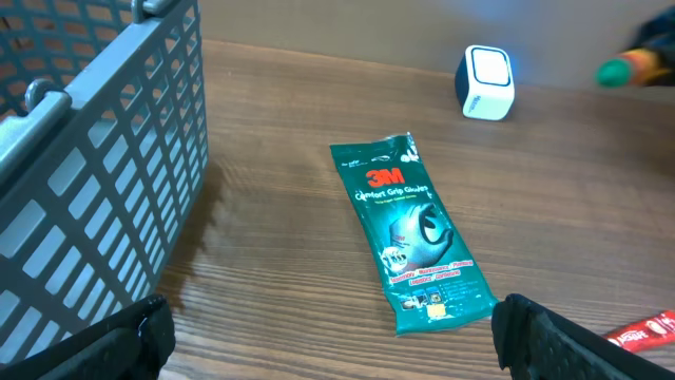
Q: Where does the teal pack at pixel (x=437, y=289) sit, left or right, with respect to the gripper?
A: Right, I think.
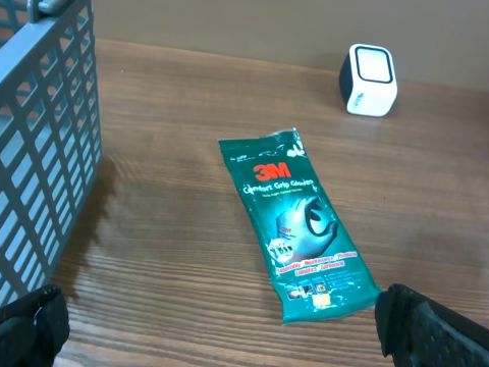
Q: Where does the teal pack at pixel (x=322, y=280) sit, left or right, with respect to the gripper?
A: Right, I think.
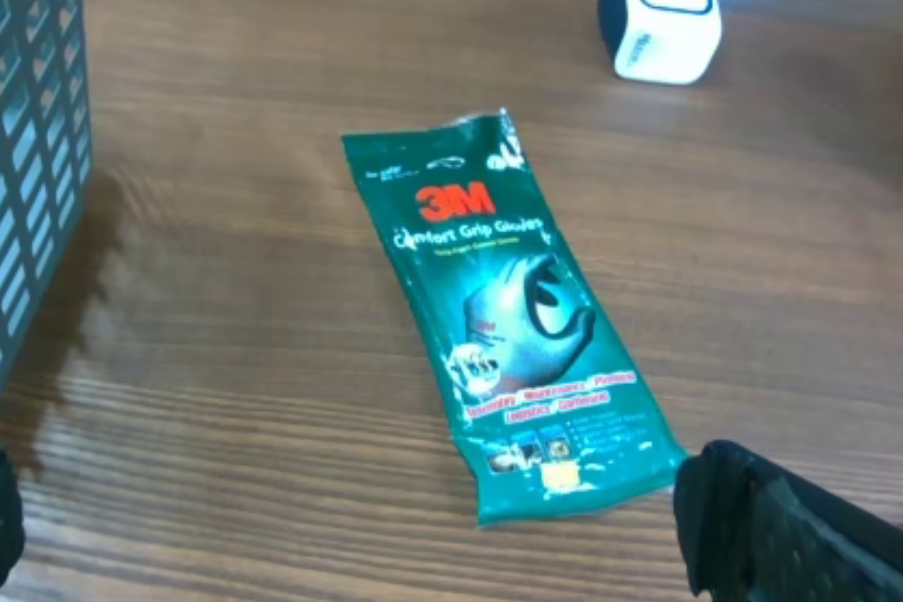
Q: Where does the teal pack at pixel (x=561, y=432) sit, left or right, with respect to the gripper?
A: Right, I think.
